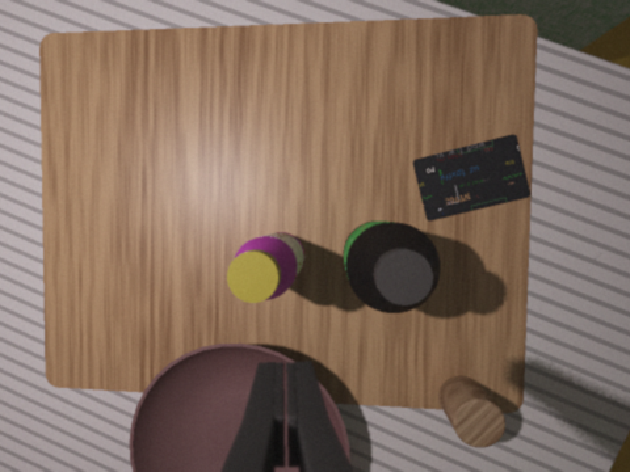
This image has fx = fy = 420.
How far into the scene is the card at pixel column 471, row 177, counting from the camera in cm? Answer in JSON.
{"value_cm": 36.4}
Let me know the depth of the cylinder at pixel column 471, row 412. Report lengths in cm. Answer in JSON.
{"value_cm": 32.4}
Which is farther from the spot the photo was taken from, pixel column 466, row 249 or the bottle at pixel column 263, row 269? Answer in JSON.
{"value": "pixel column 466, row 249"}
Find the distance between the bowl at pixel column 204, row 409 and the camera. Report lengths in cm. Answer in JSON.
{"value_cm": 37.9}
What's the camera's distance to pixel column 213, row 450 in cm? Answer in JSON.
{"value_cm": 38.1}
